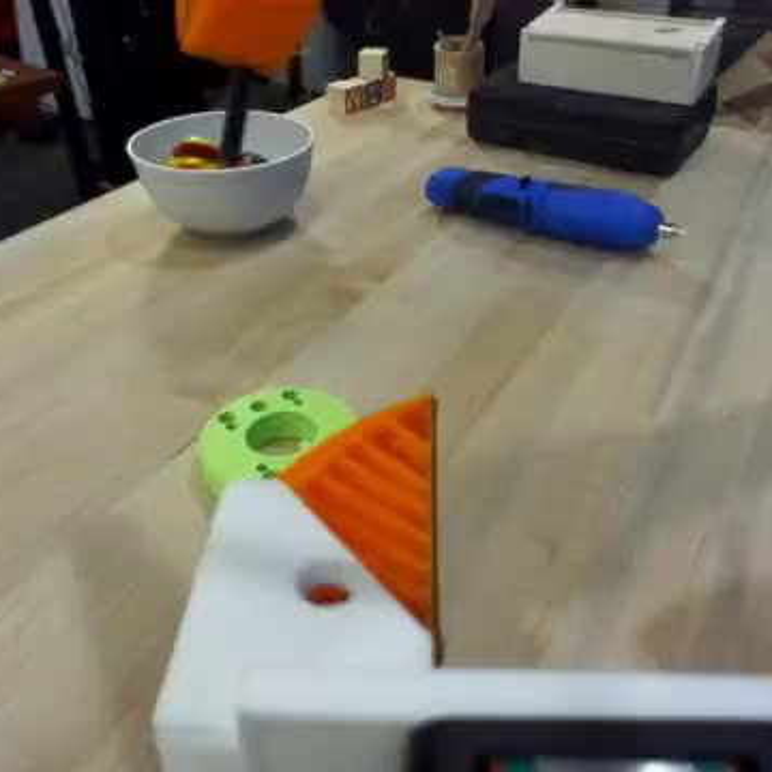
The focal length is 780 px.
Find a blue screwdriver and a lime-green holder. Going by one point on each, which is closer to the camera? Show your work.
Blue screwdriver: pixel (550, 206), depth ≈ 64.0 cm
Lime-green holder: pixel (271, 436), depth ≈ 43.7 cm
Compare the depths: 43.7 < 64.0
Closer to the camera: lime-green holder
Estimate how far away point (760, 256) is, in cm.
64.0
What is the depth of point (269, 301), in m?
0.575
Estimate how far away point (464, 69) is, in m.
0.922
